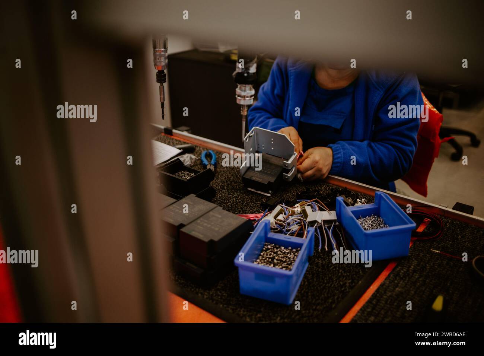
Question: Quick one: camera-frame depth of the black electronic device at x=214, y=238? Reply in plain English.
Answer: About 1075 millimetres from the camera.

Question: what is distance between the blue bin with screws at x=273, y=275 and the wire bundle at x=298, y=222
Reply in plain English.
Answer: That's roughly 233 millimetres.

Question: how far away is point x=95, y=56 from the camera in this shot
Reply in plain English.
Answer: 600 millimetres, roughly.

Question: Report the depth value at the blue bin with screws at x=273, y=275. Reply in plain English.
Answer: 1035 millimetres.

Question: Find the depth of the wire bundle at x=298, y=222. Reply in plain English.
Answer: Approximately 1245 millimetres.

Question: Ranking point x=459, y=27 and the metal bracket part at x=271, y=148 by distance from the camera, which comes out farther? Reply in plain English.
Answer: The farther one is the metal bracket part at x=271, y=148.

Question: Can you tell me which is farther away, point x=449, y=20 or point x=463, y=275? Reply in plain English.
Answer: Point x=463, y=275 is farther.

